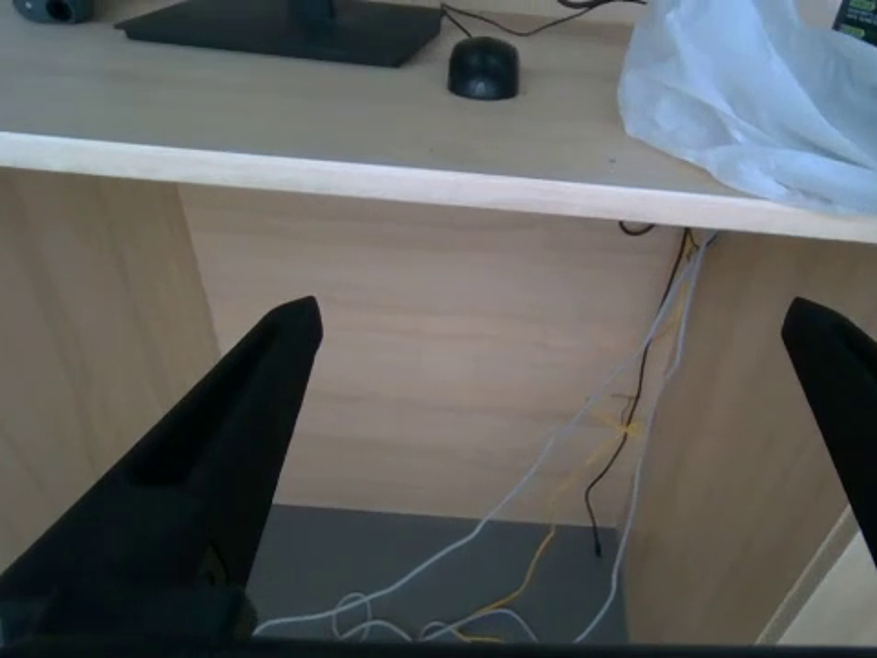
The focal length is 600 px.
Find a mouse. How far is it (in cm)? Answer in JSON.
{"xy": [483, 68], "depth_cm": 40.3}
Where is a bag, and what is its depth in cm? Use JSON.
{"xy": [806, 127], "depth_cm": 28.7}
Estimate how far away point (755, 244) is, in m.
0.670
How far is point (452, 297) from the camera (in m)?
0.887
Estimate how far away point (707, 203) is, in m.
0.307
